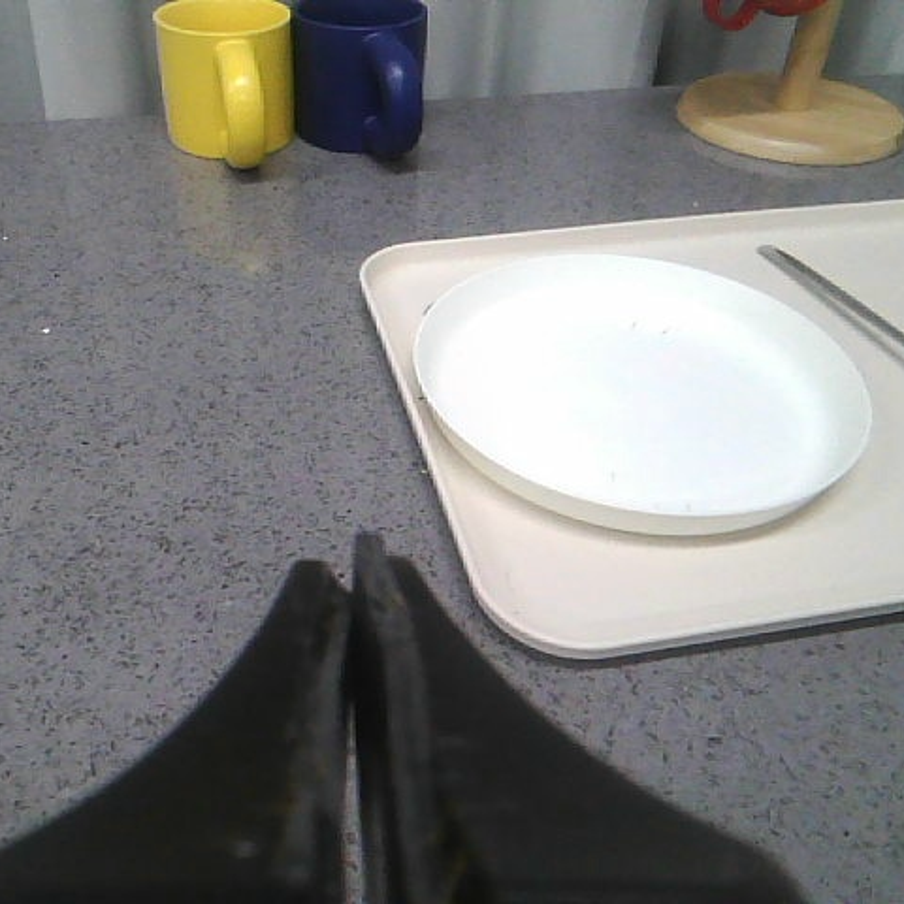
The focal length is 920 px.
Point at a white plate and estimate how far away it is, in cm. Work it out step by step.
Position in the image: (637, 394)
Edge pixels: (415, 345), (862, 444)
Size in the image = sqrt((862 - 415)^2 + (444 - 345)^2) = 458 px
Real size: about 18.1 cm
Depth = focal length * real size / size in the image = 920 * 18.1 / 458 = 36.4 cm
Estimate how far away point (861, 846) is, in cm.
25.2
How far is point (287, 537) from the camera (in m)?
0.340
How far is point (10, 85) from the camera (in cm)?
66.0
